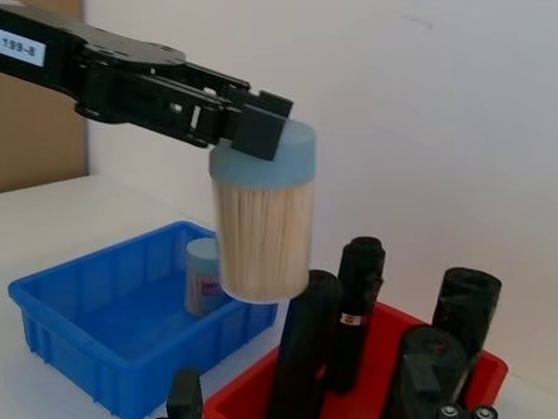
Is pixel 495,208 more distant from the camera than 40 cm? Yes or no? yes
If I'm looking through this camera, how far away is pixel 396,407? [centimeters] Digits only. 31
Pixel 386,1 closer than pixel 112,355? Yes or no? no
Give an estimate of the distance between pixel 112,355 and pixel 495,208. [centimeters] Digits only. 40
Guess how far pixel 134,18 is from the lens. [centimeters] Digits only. 77
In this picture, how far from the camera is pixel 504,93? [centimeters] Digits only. 49
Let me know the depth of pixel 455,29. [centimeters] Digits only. 50
